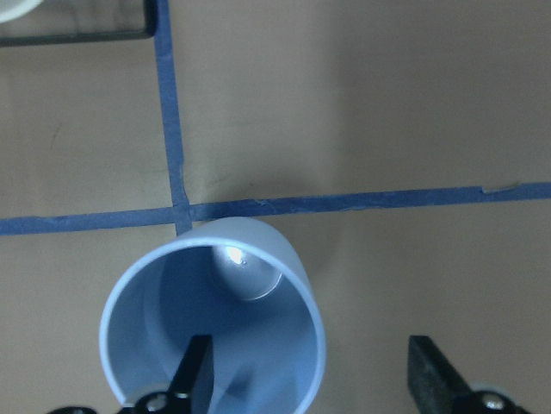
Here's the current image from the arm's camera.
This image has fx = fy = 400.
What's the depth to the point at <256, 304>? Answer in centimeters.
23.7 centimeters
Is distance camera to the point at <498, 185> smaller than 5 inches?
no
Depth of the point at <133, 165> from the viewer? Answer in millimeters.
232 millimeters
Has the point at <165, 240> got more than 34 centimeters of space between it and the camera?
no
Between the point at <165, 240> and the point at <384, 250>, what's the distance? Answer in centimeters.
13.1 centimeters
